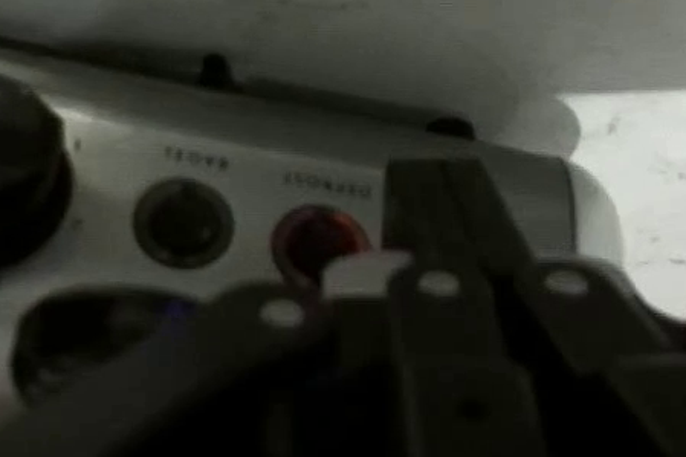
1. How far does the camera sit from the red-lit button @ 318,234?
The photo places the red-lit button @ 318,234 at a depth of 0.190 m.
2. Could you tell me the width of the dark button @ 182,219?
To fit around the dark button @ 182,219, the fingers should spread 0.016 m.
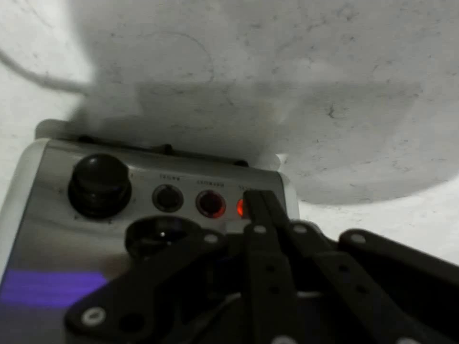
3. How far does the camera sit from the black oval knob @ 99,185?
The photo places the black oval knob @ 99,185 at a depth of 0.155 m.
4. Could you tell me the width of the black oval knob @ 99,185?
To fit around the black oval knob @ 99,185, the fingers should spread 0.028 m.
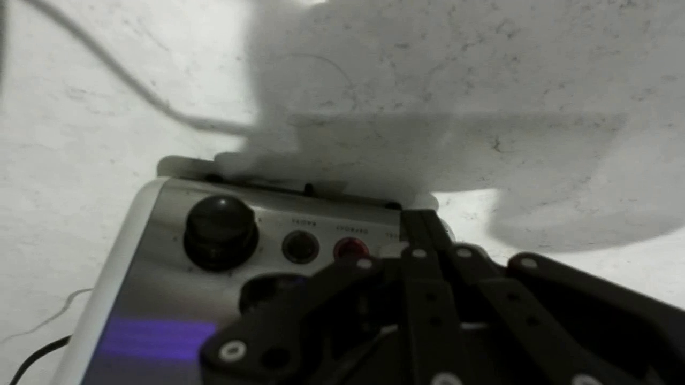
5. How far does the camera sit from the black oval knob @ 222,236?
The photo places the black oval knob @ 222,236 at a depth of 0.150 m.
